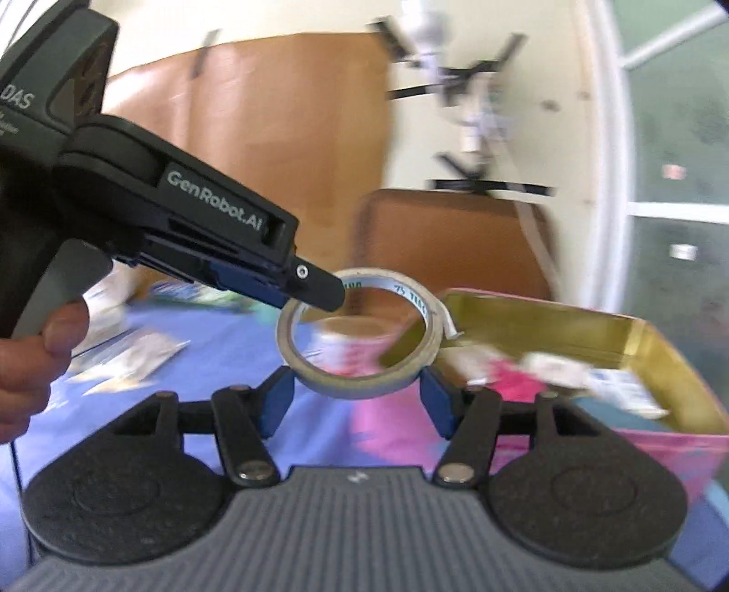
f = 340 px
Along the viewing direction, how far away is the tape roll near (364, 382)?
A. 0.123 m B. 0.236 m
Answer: A
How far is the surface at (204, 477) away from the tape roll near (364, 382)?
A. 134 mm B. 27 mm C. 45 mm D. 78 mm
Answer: D
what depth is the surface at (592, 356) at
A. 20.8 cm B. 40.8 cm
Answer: B
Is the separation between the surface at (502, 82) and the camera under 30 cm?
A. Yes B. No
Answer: B
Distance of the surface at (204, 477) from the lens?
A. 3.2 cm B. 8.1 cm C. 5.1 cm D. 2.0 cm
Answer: C
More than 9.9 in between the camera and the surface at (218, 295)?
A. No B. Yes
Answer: B
